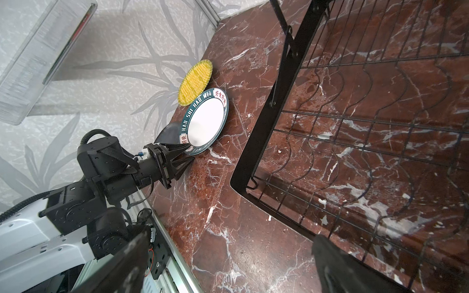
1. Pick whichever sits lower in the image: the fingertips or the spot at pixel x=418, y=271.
The spot at pixel x=418, y=271.
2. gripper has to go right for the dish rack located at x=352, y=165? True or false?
True.
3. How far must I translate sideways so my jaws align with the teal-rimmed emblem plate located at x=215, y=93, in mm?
44 left
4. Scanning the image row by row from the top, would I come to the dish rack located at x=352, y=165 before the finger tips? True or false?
True.
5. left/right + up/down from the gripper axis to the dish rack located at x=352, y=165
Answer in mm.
177 right / 40 down
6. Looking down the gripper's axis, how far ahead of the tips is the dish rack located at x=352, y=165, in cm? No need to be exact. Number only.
14
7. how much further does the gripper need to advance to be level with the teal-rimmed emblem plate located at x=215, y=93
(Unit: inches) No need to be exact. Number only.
18
